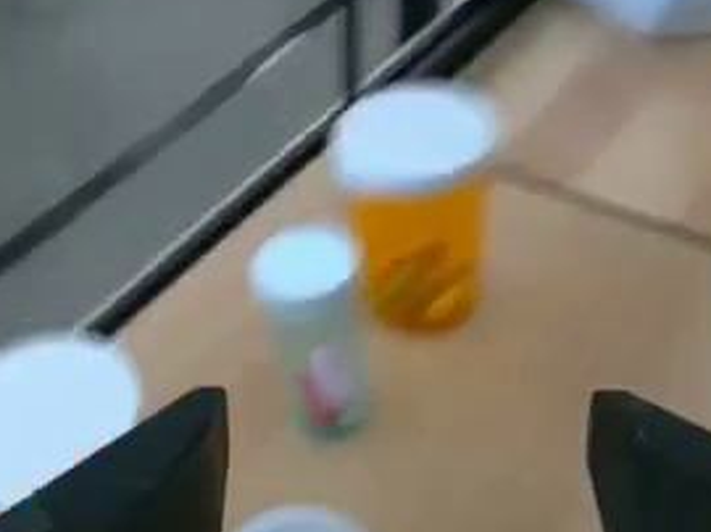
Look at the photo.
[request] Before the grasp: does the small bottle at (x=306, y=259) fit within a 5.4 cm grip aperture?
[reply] yep
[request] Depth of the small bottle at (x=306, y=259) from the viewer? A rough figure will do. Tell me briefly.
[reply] Its depth is about 21 cm.
